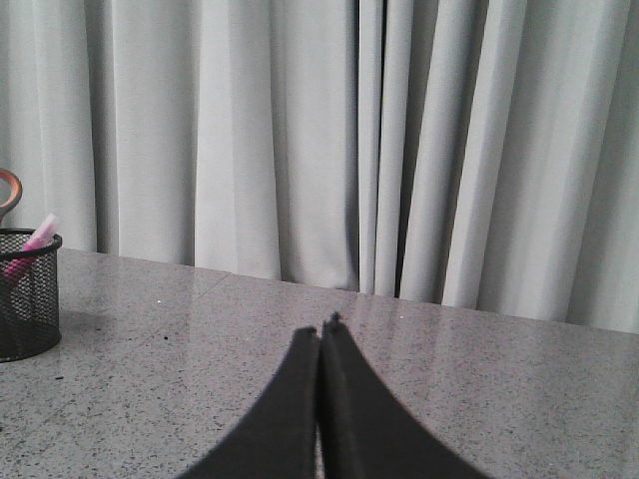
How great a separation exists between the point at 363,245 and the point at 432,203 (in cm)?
11.2

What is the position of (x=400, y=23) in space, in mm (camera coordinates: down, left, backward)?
(-254, -96, -607)

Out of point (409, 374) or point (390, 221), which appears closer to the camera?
point (409, 374)

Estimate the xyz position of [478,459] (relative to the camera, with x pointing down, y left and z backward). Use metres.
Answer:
(0.165, -0.111, -0.352)

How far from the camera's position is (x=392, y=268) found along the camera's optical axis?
0.696m

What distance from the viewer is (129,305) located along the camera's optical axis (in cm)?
55.6

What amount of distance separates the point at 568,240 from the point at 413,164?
222mm

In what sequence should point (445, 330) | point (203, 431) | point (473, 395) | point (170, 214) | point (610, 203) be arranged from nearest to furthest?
point (203, 431) < point (473, 395) < point (445, 330) < point (610, 203) < point (170, 214)

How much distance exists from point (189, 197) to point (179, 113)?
0.402 feet

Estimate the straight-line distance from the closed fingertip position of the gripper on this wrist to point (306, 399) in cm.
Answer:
3.7

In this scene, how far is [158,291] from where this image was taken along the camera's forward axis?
1.982 ft

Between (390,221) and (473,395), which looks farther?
(390,221)

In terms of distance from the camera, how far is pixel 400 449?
0.066 meters

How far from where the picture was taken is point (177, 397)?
0.389 meters

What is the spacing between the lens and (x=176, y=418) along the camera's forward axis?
0.363 meters

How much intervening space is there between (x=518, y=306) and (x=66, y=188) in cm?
67.3

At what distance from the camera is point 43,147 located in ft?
2.345

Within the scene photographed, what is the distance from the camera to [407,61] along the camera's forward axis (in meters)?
0.623

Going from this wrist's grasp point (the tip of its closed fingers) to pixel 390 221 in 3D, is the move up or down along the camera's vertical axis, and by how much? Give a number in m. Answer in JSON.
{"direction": "up", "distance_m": 0.043}

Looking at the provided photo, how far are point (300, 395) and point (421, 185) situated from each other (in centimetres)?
60.8

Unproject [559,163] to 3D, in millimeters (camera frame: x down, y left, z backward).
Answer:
(-83, -296, -616)

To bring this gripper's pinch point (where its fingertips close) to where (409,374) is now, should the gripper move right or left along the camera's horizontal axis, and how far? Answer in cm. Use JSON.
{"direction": "right", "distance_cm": 8.1}

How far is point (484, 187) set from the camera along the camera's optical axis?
25.31 inches

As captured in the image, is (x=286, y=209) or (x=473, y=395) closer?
(x=473, y=395)

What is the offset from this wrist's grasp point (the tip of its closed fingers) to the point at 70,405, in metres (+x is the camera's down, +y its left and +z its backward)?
(0.098, 0.187, -0.246)

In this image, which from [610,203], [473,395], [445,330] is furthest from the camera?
[610,203]

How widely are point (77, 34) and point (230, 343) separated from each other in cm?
49.9
